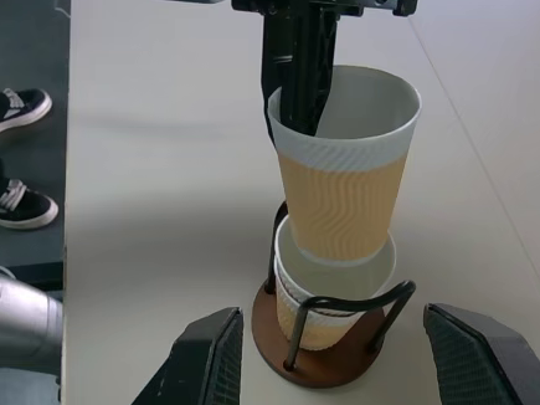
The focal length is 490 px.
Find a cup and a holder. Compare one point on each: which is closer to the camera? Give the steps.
Cup: pixel (342, 173), depth ≈ 22.2 cm
Holder: pixel (330, 368), depth ≈ 36.0 cm
Depths: 22.2 < 36.0
Closer: cup
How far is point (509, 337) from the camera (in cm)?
7.8
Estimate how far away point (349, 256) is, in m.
0.274
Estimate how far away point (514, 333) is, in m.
0.080
